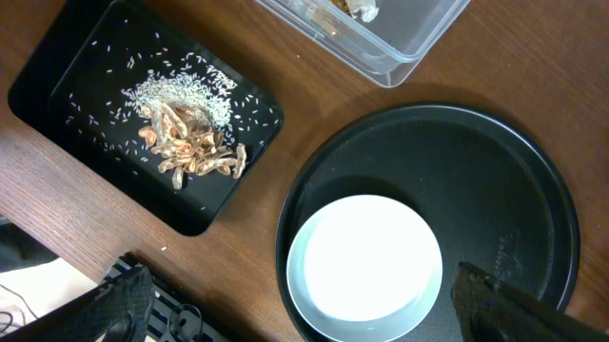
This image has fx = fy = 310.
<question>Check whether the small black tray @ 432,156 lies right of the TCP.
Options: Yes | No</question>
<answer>Yes</answer>
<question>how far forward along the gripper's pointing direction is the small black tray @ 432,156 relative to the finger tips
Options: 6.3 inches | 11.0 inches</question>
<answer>11.0 inches</answer>
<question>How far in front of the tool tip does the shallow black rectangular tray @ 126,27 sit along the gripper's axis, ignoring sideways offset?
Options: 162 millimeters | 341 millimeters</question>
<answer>341 millimeters</answer>
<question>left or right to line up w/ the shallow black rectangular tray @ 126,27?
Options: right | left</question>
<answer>left</answer>
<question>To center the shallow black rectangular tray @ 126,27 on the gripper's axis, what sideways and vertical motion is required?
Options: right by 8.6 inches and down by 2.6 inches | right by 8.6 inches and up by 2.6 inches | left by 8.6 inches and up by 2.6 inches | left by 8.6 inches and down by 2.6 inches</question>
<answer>left by 8.6 inches and up by 2.6 inches</answer>
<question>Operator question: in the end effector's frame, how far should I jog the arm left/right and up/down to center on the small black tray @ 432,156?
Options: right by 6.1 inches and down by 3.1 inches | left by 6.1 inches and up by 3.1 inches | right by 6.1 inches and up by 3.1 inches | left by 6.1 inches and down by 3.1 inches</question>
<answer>right by 6.1 inches and down by 3.1 inches</answer>
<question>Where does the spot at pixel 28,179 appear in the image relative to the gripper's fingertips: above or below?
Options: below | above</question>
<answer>above</answer>
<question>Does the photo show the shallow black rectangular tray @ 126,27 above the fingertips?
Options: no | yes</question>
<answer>yes</answer>
